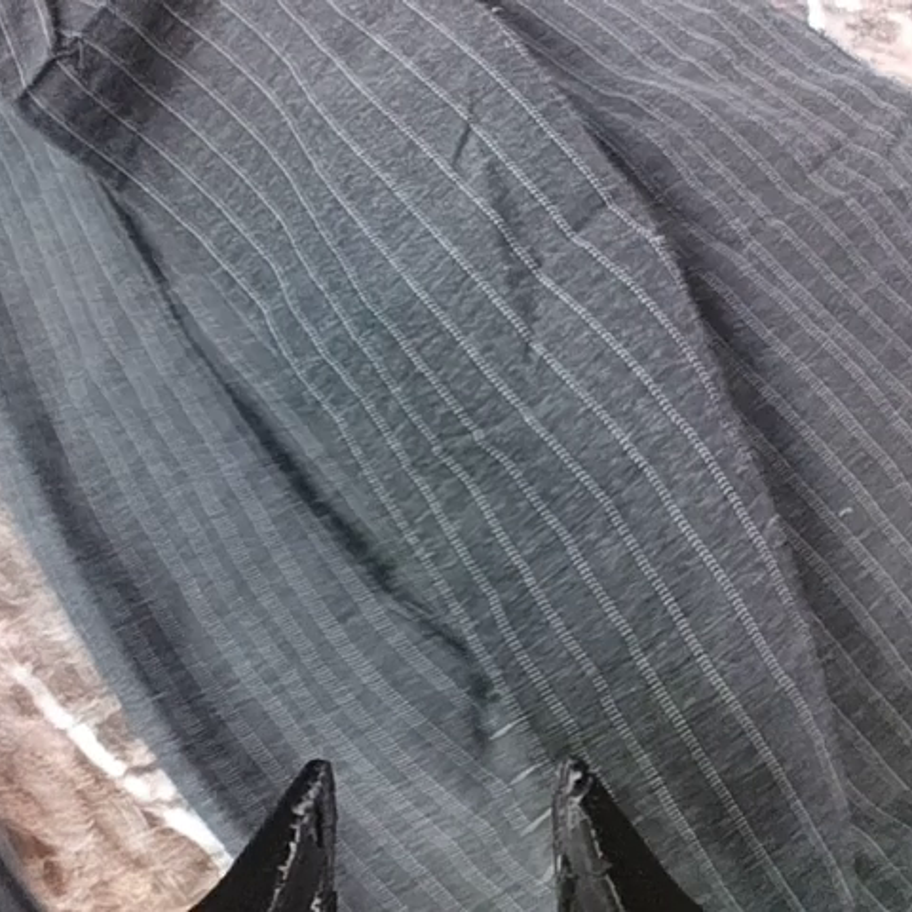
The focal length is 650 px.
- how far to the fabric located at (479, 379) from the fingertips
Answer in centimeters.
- Around 10.5 cm, I'd say.
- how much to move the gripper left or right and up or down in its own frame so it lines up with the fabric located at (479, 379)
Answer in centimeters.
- It's 0.9 cm right and 3.3 cm up.
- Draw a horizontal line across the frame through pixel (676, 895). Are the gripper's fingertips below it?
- No.
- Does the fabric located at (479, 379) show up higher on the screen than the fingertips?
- Yes.
